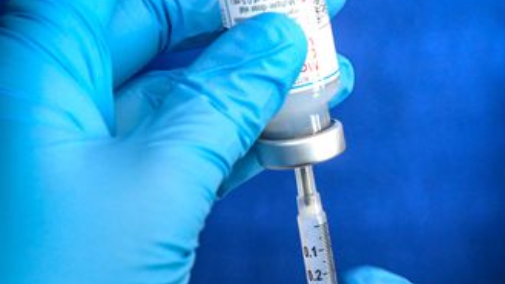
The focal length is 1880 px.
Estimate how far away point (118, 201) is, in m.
0.42
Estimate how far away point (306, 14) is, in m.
0.43
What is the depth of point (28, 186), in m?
0.43
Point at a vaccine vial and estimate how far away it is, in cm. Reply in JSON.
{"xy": [321, 65], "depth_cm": 43.6}
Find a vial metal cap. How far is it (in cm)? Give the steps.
Location: (303, 148)
Opposite edges: (258, 158), (344, 138)
Span in pixels = √((344 - 258)² + (158 - 138)²) = 88 px
Actual span ≈ 2.0 cm
Depth = focal length · actual span / span in pixels = 1880 · 2.0 / 88 = 42.7 cm
